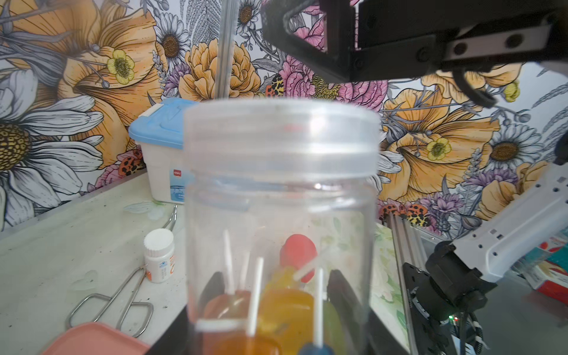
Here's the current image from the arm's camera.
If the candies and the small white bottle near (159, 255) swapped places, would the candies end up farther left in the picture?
Yes.
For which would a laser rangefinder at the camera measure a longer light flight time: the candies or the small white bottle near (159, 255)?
The small white bottle.
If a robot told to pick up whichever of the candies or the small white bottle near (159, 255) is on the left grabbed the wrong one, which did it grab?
The candies.
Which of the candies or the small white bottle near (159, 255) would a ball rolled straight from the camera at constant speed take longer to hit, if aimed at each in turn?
The small white bottle.
